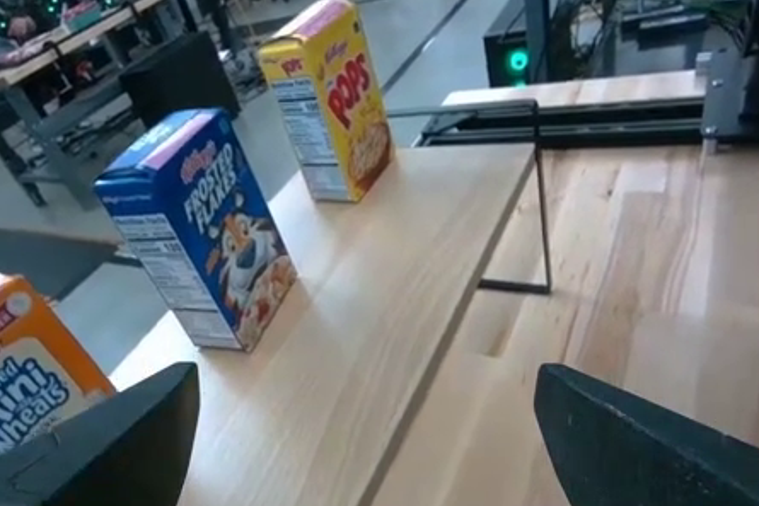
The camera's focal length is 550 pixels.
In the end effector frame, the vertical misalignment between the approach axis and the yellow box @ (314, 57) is 7.8 centimetres up.
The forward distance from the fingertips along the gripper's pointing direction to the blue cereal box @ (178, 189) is 17.1 centimetres.
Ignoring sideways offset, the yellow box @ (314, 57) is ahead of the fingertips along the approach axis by 28.8 centimetres.
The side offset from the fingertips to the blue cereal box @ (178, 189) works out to 8.1 centimetres to the left.
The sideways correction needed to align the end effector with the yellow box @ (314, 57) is 1.7 centimetres to the left.
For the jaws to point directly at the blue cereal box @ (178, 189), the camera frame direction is up.
